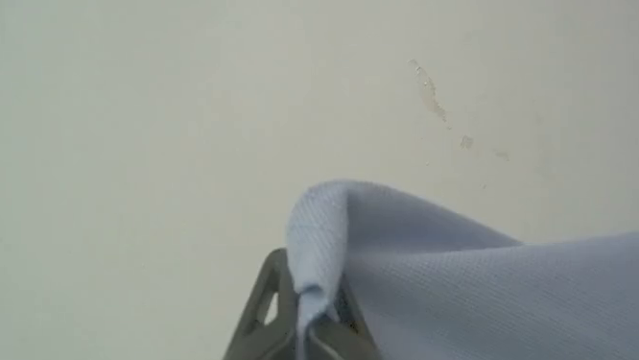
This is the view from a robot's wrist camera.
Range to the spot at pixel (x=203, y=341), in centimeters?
It's 58.5 centimeters away.
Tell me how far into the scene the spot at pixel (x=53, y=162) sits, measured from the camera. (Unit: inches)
Maybe 23.0 inches.
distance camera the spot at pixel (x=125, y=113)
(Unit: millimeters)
It's 590 millimeters away.
